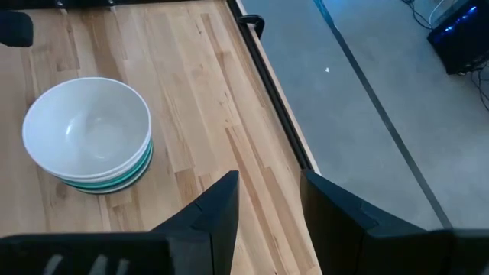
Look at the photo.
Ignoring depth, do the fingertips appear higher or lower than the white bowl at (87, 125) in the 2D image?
Lower.

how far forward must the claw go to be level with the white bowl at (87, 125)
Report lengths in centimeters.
26.9 centimeters.

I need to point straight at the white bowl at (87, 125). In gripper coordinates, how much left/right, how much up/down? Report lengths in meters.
0.260 meters to the left, 0.060 meters down.

